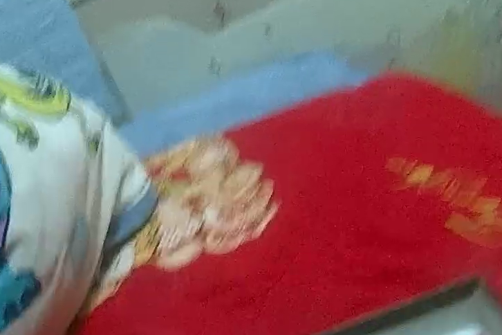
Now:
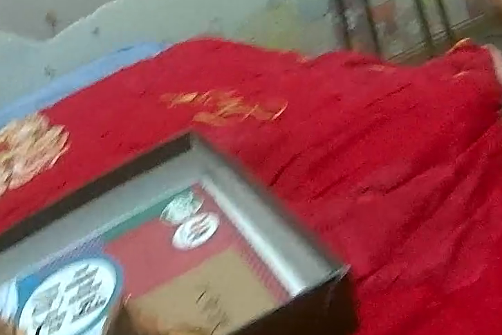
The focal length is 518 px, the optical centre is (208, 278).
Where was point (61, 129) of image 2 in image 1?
[260, 171]
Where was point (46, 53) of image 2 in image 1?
[213, 47]
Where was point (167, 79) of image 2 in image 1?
[386, 132]
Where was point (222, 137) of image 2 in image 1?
[491, 269]
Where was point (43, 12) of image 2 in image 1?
[212, 2]
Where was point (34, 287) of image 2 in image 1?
out of view
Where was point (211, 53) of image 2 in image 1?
[429, 102]
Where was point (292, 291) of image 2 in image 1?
out of view
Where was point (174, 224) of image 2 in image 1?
out of view
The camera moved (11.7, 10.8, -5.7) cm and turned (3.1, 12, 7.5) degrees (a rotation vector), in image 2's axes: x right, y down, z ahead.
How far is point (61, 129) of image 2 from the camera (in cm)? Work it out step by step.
In image 1: (260, 171)
Lens distortion: too large to triangulate
Estimated depth ≈ 65.3 cm
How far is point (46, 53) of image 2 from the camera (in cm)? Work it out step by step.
In image 1: (213, 47)
Lens distortion: too large to triangulate
Estimated depth ≈ 114.7 cm
